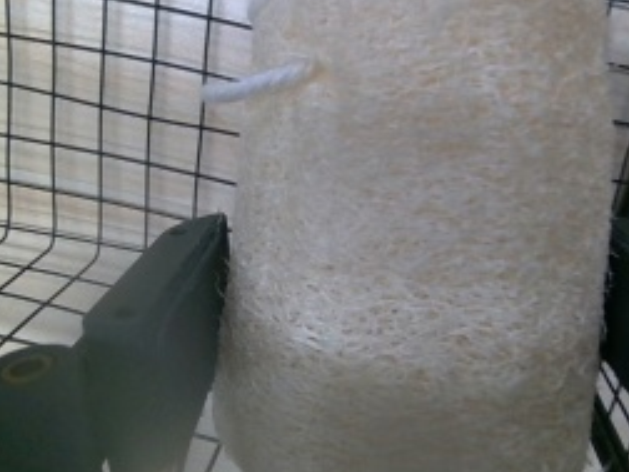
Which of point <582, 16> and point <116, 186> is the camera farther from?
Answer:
point <116, 186>
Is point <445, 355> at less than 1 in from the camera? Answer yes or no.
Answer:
no
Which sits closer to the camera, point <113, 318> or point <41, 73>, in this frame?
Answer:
point <113, 318>
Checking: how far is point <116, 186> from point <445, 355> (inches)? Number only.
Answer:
4.6
